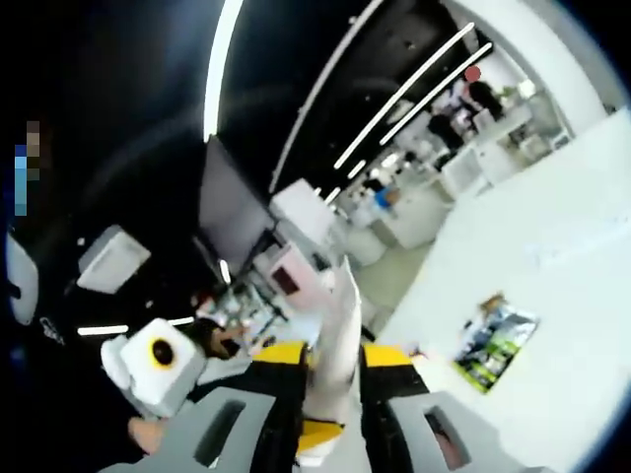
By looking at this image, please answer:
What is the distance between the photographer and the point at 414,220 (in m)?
2.675

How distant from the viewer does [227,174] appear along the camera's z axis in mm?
519

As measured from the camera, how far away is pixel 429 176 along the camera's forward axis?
92.48 inches

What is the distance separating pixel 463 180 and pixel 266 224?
1.588m

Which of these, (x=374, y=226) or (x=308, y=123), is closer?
(x=308, y=123)

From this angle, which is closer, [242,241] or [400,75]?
[242,241]

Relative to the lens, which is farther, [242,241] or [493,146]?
[493,146]

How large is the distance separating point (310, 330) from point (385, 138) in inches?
185.88

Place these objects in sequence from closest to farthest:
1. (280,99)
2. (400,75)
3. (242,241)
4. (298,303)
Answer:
(242,241) → (298,303) → (280,99) → (400,75)

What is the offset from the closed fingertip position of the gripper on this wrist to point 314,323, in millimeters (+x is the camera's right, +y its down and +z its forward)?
(-58, 197, 525)

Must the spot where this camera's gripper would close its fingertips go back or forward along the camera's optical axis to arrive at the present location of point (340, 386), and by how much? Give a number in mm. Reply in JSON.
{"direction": "back", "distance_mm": 39}

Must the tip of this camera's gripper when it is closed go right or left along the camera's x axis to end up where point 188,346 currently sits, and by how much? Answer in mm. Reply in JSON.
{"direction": "left", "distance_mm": 134}

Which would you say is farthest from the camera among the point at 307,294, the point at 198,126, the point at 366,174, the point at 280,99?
the point at 366,174

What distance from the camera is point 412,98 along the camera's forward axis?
11.337 feet

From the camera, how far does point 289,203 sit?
457.9cm

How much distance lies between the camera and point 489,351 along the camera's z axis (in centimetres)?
24.3

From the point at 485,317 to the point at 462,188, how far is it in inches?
57.71

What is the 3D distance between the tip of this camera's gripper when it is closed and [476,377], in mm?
290

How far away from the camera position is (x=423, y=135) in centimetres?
372.1

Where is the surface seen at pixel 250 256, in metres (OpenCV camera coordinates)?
(-0.263, 0.034, 0.677)

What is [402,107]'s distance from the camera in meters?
3.682

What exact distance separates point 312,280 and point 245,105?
2.525 meters

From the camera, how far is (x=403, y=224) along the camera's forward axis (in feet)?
9.258

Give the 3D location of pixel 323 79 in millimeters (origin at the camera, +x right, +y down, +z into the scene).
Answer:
(-61, -2233, 2132)

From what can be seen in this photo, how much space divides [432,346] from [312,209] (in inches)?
176.24

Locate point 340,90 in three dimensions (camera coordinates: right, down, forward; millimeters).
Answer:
(204, -2623, 2785)

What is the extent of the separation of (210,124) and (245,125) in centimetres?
102.2
